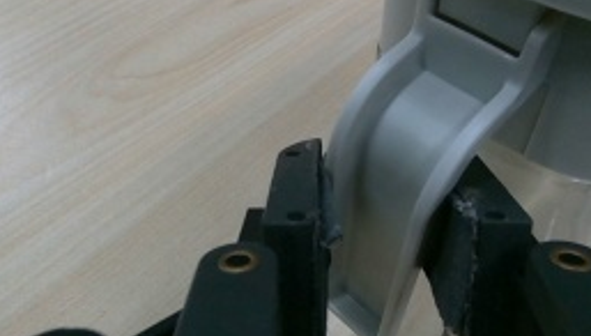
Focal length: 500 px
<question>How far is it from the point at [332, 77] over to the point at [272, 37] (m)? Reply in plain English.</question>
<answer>Straight-line distance, the point at [332, 77] to the point at [272, 37]: 0.039 m.</answer>
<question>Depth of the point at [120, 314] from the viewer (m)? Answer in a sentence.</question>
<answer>In this image, the depth of the point at [120, 314] is roughly 0.157 m.</answer>
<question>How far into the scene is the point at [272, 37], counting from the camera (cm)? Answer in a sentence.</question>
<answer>Seen from the camera, the point at [272, 37] lies at a depth of 23.1 cm.</answer>
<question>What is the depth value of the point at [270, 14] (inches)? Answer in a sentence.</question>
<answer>In camera coordinates, the point at [270, 14] has a depth of 9.5 in.</answer>
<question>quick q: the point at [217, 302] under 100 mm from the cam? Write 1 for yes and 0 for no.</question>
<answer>1</answer>
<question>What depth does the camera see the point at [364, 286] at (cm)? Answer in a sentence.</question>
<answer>The point at [364, 286] is at a depth of 9.6 cm.</answer>
